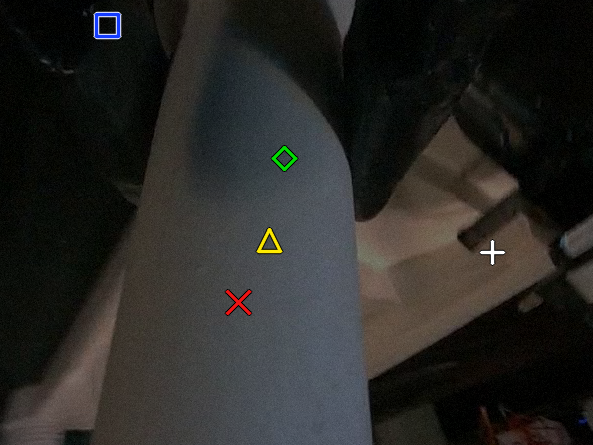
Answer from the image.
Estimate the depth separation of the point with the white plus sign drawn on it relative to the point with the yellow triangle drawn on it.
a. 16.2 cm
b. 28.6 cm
b
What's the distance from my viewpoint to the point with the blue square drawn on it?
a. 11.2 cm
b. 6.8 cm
b
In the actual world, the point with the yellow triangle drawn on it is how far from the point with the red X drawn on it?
1.1 cm
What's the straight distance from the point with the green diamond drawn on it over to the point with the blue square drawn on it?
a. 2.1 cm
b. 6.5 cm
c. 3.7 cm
c
